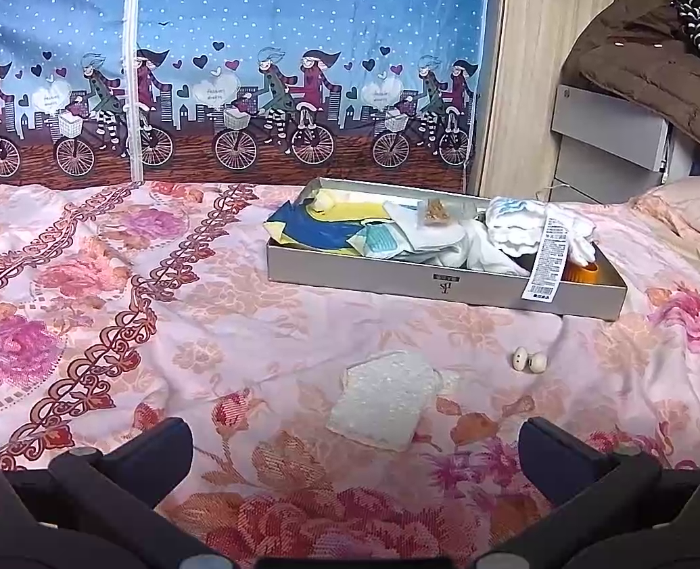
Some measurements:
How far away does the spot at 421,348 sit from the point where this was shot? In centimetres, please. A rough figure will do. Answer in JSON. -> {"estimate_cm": 39}
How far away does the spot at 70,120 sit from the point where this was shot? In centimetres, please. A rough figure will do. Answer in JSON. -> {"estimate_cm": 102}
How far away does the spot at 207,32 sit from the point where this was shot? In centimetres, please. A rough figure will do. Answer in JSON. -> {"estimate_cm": 102}
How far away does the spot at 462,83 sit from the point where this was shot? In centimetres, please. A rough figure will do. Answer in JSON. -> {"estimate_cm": 121}
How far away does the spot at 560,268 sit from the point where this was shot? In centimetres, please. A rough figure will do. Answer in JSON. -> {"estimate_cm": 45}
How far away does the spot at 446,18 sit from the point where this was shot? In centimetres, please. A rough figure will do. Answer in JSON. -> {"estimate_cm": 112}
